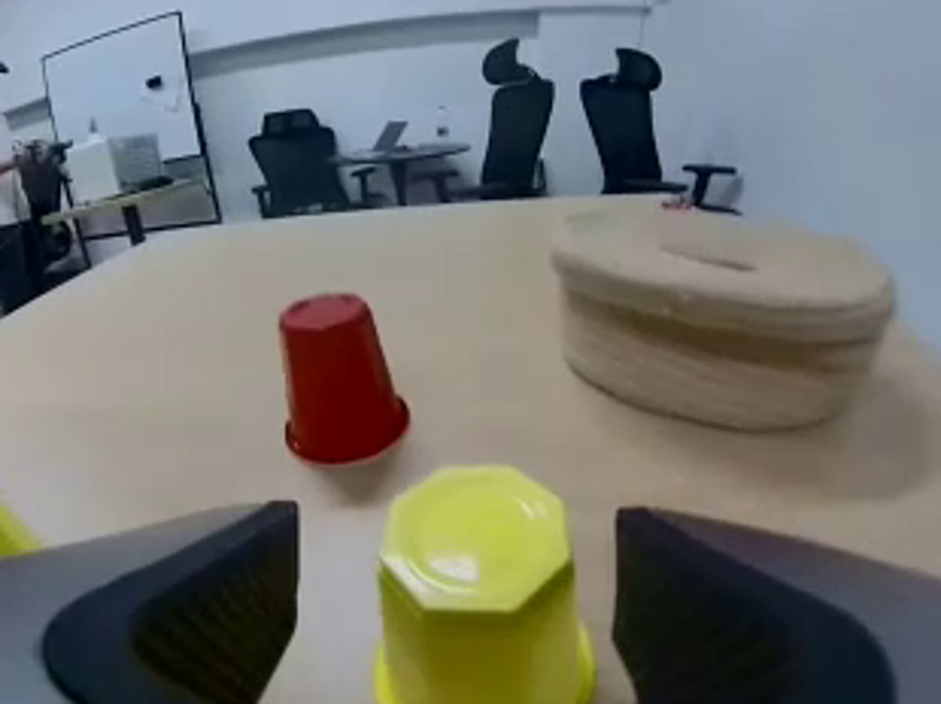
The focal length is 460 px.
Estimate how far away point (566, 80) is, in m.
2.509
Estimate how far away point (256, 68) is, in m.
2.588
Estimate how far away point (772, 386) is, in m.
0.200
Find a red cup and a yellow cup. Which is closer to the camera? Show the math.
Red cup: pixel (347, 411), depth ≈ 22.6 cm
Yellow cup: pixel (481, 675), depth ≈ 7.2 cm
Compare the depths: 7.2 < 22.6
Closer: yellow cup
